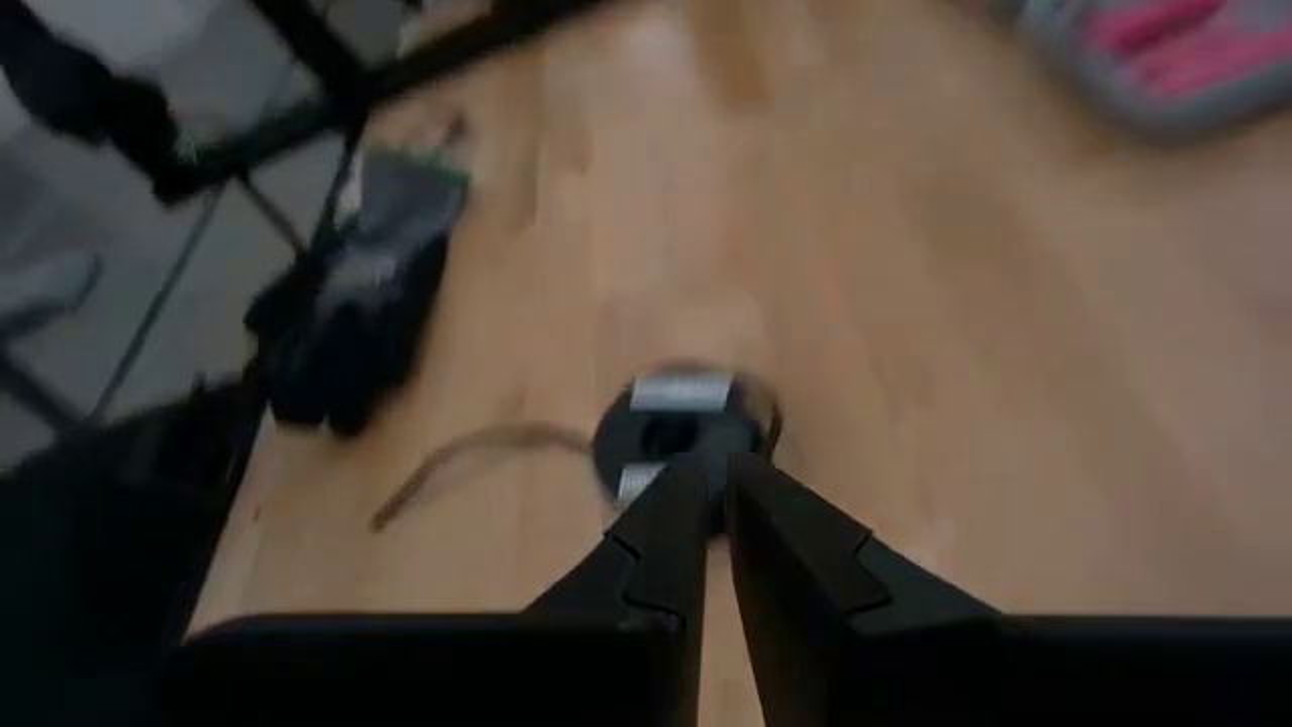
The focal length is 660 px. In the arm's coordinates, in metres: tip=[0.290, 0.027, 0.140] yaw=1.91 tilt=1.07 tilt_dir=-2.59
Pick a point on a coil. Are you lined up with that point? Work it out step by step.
Coil: pixel (683, 419)
Where the gripper would land, going straight down: (845, 678)
Error right in the picture ≈ -0.043 m
Error up in the picture ≈ 0.092 m
Picture right, in the arm's axes = (cos(yaw), sin(yaw)) = (cos(1.91), sin(1.91)) = (-0.333, 0.943)
Picture up, in the arm's axes = (-sin(yaw), cos(yaw)) = (-0.943, -0.333)
Move = error right * picture right + error up * picture up = -0.043 * (-0.333, 0.943) + 0.092 * (-0.943, -0.333) = (-0.072, -0.071) m
Goal = tip + move = (0.290, 0.027) + (-0.072, -0.071) = (0.218, -0.044) m
Length of the move = sqrt((-0.072)^2 + (-0.071)^2) = 0.101 m
Lined up (within 0.02 m)? 0.101 >= 0.02, so no
